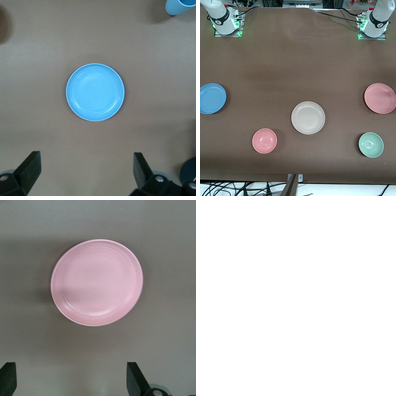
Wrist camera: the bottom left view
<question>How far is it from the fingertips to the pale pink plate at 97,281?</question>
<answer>10.8 inches</answer>
